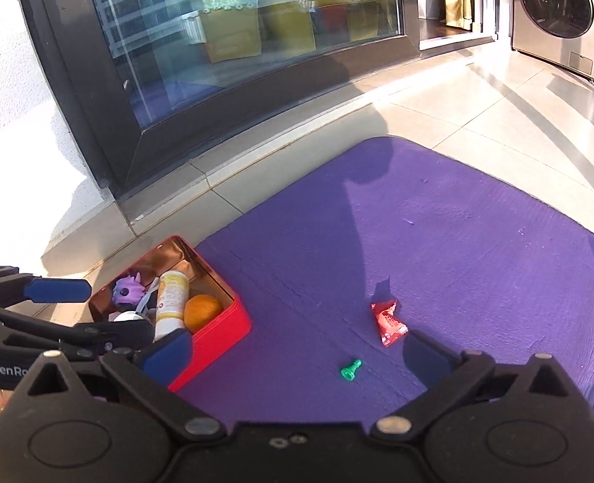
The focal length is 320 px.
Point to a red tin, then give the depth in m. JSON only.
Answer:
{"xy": [215, 344], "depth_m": 0.372}

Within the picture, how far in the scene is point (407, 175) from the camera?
595 millimetres

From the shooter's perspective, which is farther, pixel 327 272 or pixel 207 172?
pixel 207 172

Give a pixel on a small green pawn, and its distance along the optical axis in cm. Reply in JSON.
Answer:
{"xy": [351, 370], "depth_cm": 34.2}

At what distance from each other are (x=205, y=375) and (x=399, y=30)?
124.4cm

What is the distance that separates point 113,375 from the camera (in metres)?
0.069

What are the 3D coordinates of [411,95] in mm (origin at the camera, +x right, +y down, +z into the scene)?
(369, -478, 934)

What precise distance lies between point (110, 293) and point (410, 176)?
1.851 ft

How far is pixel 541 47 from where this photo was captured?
129.1cm

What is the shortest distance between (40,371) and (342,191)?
563 mm

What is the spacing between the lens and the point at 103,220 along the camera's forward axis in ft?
1.823

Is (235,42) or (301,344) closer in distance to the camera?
(301,344)

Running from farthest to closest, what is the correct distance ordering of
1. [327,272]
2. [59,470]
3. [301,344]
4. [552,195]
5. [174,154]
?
[174,154]
[552,195]
[327,272]
[301,344]
[59,470]

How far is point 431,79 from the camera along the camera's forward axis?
1.039 metres

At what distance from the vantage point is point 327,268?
46.7 centimetres

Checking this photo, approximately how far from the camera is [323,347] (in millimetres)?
379

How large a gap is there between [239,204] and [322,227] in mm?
200

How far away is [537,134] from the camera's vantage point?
2.314 ft

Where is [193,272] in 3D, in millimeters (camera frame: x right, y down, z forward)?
(-165, 48, 498)

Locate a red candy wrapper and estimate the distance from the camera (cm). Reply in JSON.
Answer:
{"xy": [387, 320], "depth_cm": 36.9}
